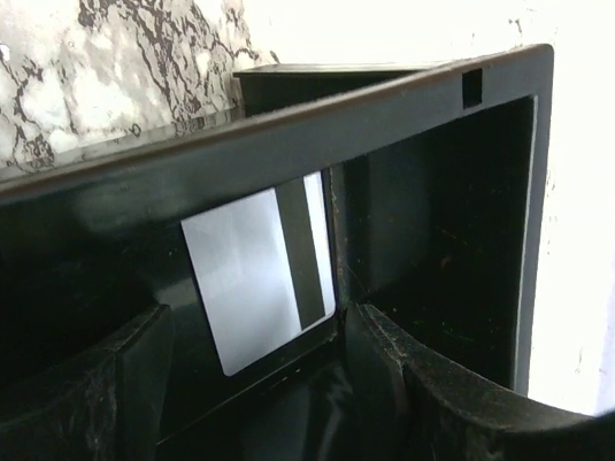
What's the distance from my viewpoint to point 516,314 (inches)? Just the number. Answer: 5.4
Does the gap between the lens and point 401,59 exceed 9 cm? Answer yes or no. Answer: Yes.
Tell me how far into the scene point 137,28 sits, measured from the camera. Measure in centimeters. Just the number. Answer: 13.1
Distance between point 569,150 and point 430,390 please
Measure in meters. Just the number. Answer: 0.284
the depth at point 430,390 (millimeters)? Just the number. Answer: 82
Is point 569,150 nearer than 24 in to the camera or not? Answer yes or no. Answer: Yes.
